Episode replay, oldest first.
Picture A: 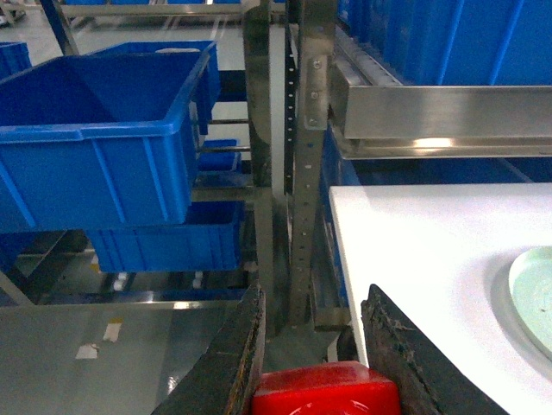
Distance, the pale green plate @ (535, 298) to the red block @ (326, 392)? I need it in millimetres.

455 mm

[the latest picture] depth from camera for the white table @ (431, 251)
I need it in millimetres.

476 mm

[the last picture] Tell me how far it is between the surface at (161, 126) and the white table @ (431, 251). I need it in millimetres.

398 mm

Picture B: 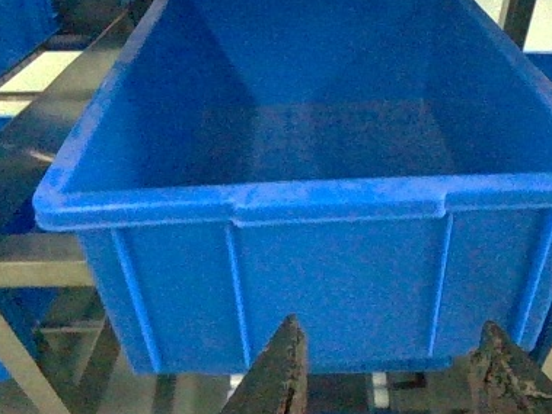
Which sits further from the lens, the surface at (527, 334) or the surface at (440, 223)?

the surface at (527, 334)

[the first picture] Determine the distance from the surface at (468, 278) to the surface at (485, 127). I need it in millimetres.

197 mm

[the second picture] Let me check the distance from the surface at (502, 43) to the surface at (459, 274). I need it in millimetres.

262 mm

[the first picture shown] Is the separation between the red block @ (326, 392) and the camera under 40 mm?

nope

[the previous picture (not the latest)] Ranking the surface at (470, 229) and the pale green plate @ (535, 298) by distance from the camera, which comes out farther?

the surface at (470, 229)

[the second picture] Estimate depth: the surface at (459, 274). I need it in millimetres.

372 mm

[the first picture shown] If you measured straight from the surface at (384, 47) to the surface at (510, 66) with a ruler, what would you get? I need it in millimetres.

186 mm

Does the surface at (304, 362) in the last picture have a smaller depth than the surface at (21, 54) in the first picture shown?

yep

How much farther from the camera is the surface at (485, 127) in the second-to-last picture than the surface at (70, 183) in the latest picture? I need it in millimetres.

78 mm

